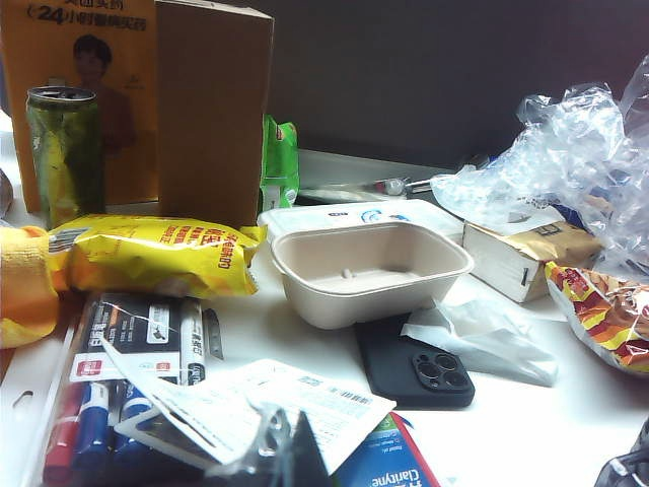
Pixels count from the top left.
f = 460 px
### How much distance separates the camera from the spot at x=61, y=166?
43.3 centimeters

### Report the depth value at the black phone @ x=418, y=367.
35.8 centimeters

### Can you tell how far the spot at x=413, y=72 is from the camera?
67.3 centimeters

### Depth-wise, the spot at x=490, y=182 or the spot at x=610, y=431: which comes first?
the spot at x=610, y=431

### The spot at x=47, y=339 and the spot at x=117, y=168: which is further from the camera?
the spot at x=117, y=168

